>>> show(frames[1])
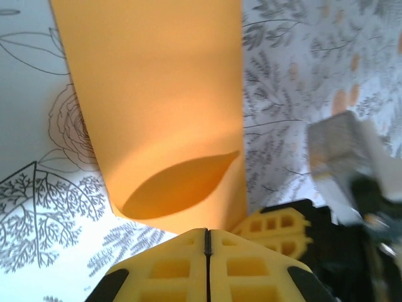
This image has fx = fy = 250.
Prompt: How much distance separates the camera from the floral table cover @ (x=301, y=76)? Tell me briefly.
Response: It's about 21 cm away.

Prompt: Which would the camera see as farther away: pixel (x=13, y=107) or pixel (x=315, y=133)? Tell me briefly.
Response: Pixel (x=315, y=133).

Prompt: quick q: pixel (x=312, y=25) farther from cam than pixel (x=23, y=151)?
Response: yes

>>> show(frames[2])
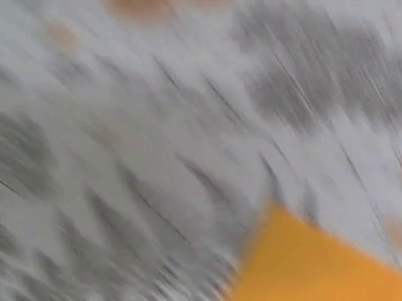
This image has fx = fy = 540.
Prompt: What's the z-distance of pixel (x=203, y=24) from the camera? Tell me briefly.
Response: Pixel (x=203, y=24) sits about 32 cm away.

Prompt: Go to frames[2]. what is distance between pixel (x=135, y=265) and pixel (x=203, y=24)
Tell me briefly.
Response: I get 15 cm.

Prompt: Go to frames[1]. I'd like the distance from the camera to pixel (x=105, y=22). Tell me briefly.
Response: 10 cm or so.

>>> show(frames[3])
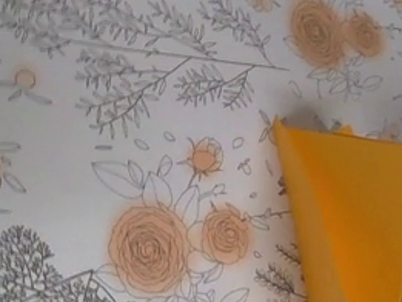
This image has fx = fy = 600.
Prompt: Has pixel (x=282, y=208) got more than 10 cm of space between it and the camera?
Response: yes

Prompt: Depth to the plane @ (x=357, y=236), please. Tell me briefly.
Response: 28 cm.

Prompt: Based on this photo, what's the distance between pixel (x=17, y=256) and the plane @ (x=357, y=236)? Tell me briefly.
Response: Approximately 15 cm.

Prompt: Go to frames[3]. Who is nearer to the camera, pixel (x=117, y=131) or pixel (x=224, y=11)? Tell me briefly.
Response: Pixel (x=117, y=131) is in front.

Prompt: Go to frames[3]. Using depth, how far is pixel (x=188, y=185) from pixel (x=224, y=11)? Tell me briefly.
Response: Estimated: 10 cm.

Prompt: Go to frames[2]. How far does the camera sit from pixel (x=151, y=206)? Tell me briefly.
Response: That's 27 cm.

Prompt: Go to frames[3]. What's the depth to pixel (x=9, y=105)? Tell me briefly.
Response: Pixel (x=9, y=105) sits about 25 cm away.

